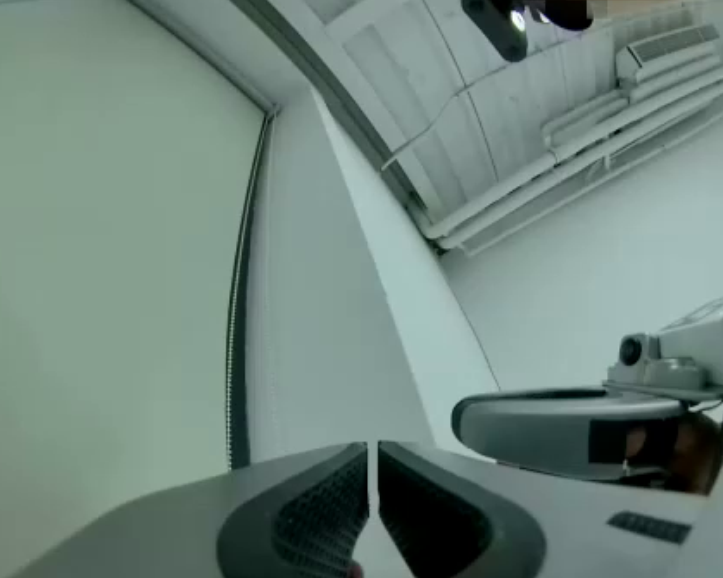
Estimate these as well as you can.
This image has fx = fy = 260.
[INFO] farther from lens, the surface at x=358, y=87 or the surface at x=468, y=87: the surface at x=468, y=87
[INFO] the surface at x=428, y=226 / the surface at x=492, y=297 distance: 0.67 m
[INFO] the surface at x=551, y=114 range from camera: 1.43 m
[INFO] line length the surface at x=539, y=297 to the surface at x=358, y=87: 1.62 m
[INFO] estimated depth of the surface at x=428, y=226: 1.69 m
